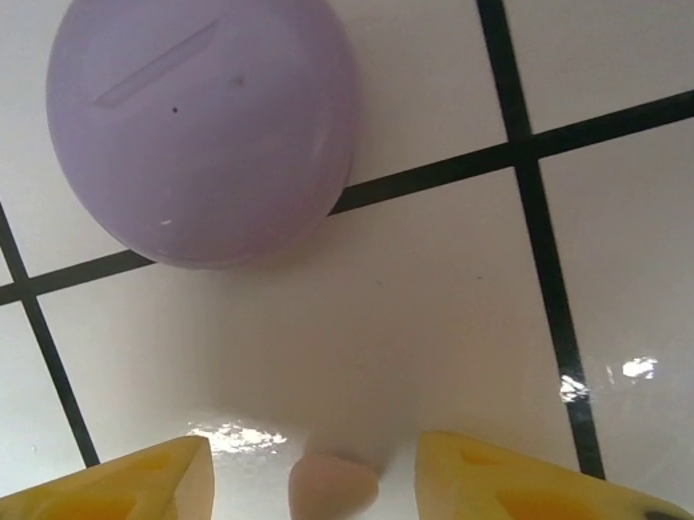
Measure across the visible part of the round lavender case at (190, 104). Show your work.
Real size ≈ 4.8 cm
Edges: (48, 104), (358, 104)
Size in pixels = 358 - 48 = 310 px
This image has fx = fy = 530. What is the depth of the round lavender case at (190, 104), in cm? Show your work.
Distance = focal length × real size / size in pixels = 530 × 4.8 / 310 = 8.2 cm
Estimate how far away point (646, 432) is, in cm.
9.0
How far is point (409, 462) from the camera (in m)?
0.101
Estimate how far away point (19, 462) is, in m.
0.121
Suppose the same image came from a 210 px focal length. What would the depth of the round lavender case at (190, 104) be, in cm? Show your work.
Distance = focal length × real size / size in pixels = 210 × 4.8 / 310 = 3.3 cm
